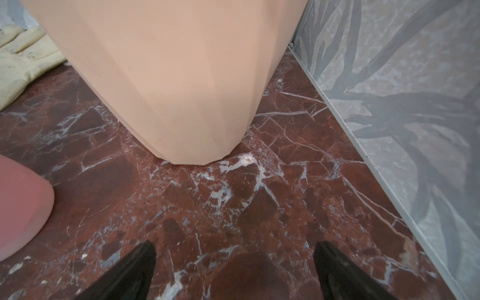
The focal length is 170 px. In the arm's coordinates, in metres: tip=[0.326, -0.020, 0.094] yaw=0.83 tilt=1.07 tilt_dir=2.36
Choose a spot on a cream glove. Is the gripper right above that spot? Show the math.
Cream glove: at (40, 54)
Going straight down, the gripper lands at: (227, 259)
Error right in the image ≈ -0.319 m
Error up in the image ≈ 0.263 m
Image right, in the arm's axes = (cos(yaw), sin(yaw)) = (cos(0.83), sin(0.83)) = (0.675, 0.738)
Image up, in the arm's axes = (-sin(yaw), cos(yaw)) = (-0.738, 0.675)
Move = error right * image right + error up * image up = -0.319 * (0.675, 0.738) + 0.263 * (-0.738, 0.675) = (-0.409, -0.058) m
Target = tip + move = (0.326, -0.020) + (-0.409, -0.058) = (-0.083, -0.078) m
Distance to move = sqrt((-0.409)^2 + (-0.058)^2) = 0.413 m
Lined up (within 0.02 m)? 0.413 >= 0.02, so no
